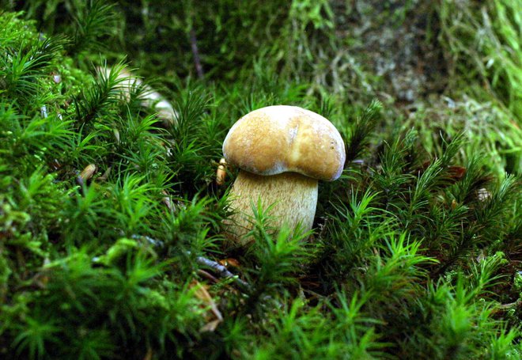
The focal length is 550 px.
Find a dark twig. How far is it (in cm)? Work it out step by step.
Pixel: (202, 262)
Opposite edges: (132, 235), (249, 286)
Size in pixels = sqrt((249 - 132)^2 + (286 - 235)^2) = 128 px
True size: about 6.1 cm
Distance = focal length * true size / size in pixels = 550 * 6.1 / 128 = 26.2 cm
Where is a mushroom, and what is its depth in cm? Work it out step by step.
Pixel: (280, 165)
Opposite edges: (234, 241), (313, 113)
Size in pixels = sqrt((313 - 234)^2 + (241 - 113)^2) = 150 px
True size: about 8.3 cm
Distance = focal length * true size / size in pixels = 550 * 8.3 / 150 = 30.4 cm
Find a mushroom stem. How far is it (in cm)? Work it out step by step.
Pixel: (273, 193)
Opposite edges: (224, 221), (316, 192)
Size in pixels = sqrt((316 - 224)^2 + (221 - 192)^2) = 96 px
True size: about 5.6 cm
Distance = focal length * true size / size in pixels = 550 * 5.6 / 96 = 32.1 cm
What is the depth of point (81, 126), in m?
0.298
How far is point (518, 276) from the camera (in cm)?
31.3
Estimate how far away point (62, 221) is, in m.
0.245
